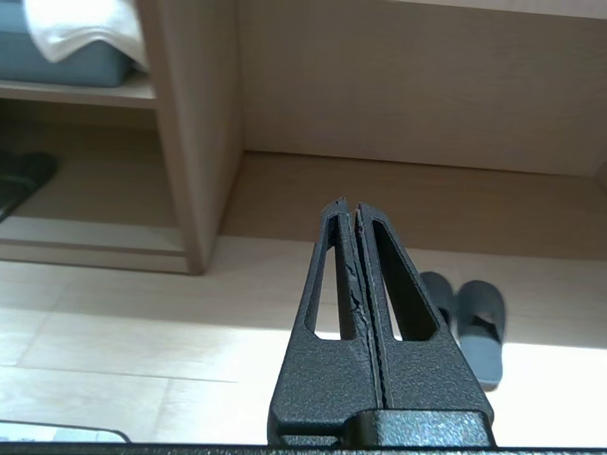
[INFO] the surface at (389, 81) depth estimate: 1145 mm
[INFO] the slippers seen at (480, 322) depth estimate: 849 mm
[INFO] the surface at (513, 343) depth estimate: 844 mm
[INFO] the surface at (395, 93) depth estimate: 1165 mm
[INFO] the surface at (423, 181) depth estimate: 1247 mm
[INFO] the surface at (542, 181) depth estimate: 1268 mm
